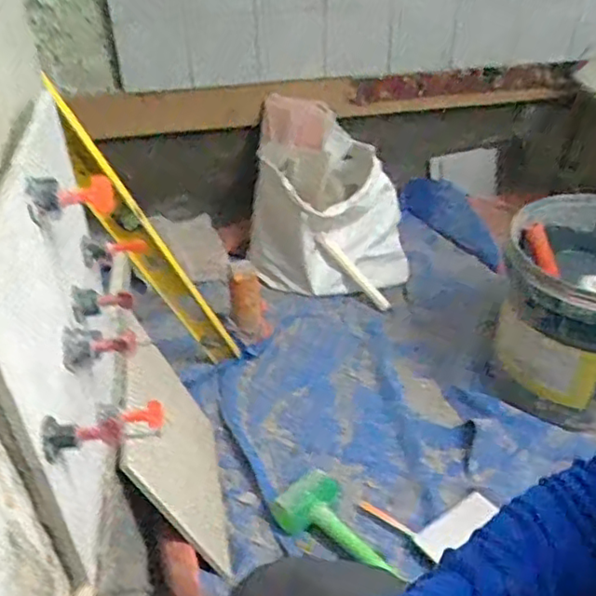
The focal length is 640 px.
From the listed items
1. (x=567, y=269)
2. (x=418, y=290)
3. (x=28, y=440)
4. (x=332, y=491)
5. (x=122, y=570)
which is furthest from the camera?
(x=418, y=290)

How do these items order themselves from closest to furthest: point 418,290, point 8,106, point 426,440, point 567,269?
1. point 8,106
2. point 426,440
3. point 567,269
4. point 418,290

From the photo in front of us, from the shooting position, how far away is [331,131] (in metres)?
1.397

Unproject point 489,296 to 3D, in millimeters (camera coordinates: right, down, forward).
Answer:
(439, -3, 1458)

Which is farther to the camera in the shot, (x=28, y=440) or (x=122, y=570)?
(x=122, y=570)

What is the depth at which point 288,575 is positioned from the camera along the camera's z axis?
682 millimetres

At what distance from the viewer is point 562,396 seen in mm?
1113

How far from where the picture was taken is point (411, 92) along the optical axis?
50.06 inches

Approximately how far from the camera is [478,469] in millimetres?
1093

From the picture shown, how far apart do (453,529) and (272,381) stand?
43.9cm

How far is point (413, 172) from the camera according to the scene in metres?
1.841

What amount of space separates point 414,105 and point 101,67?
68.2 cm

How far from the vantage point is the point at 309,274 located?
1.431 m

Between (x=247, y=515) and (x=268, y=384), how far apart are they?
11.58 inches

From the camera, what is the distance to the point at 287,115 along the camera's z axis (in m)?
1.410

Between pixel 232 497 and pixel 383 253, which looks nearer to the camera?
pixel 232 497

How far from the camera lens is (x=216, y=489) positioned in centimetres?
102.4

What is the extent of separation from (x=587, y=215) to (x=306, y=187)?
599mm

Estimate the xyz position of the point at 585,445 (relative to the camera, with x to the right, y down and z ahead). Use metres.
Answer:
(0.512, 0.263, 1.132)

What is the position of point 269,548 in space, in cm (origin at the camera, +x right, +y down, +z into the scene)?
(-4.3, 38.1, 97.0)

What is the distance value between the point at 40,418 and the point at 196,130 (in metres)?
1.191

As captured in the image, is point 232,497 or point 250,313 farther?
point 250,313

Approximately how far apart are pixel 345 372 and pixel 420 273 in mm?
336
